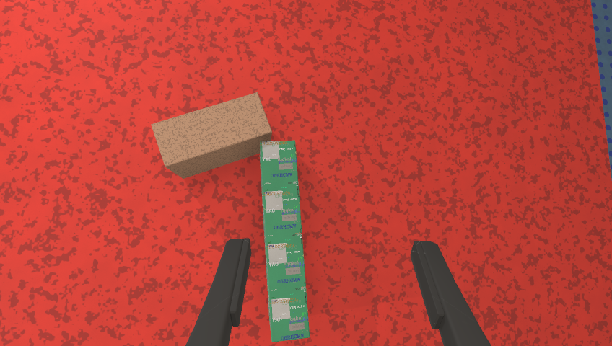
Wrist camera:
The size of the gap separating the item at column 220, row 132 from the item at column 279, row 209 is 0.004 m.
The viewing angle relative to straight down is 12 deg.
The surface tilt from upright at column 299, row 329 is 90 deg.
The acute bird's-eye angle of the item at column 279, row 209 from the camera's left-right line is 86 deg.
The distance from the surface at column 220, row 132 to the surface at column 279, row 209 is 0.106 m.
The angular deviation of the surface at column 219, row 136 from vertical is 90 deg.
